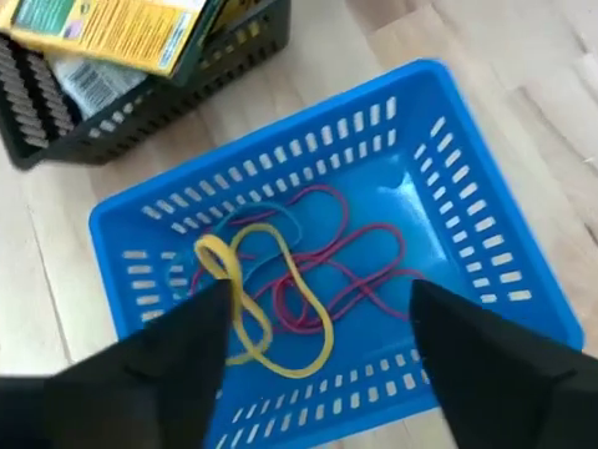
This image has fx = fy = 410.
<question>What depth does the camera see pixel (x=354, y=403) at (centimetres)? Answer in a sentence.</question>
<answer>Seen from the camera, pixel (x=354, y=403) lies at a depth of 14.9 centimetres.</answer>
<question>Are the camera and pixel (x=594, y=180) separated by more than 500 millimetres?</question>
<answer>No</answer>
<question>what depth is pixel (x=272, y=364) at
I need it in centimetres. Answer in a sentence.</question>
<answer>From the viewpoint of this photo, pixel (x=272, y=364) is 19.3 centimetres away.</answer>
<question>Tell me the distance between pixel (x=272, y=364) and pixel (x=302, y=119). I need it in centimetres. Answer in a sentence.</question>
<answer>The distance of pixel (x=272, y=364) from pixel (x=302, y=119) is about 11.5 centimetres.</answer>
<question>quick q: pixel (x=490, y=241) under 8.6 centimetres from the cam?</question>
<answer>No</answer>
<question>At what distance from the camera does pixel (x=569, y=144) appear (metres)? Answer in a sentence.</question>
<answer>The camera sees pixel (x=569, y=144) at a depth of 0.191 metres.</answer>
